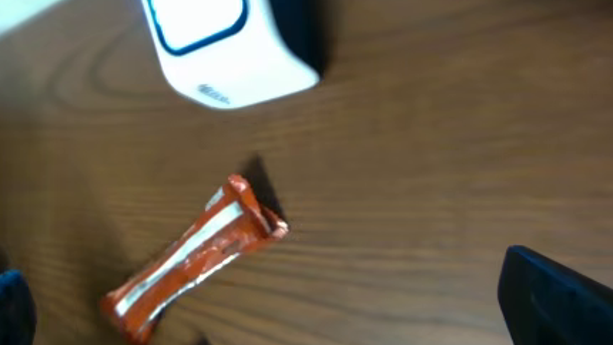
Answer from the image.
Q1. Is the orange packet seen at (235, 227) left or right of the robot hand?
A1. Left, no doubt.

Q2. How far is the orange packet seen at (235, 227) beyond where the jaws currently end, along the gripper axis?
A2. It's 169 millimeters.

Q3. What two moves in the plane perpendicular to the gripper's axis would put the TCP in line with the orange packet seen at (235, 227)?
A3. It's 11 millimeters left and 106 millimeters down.

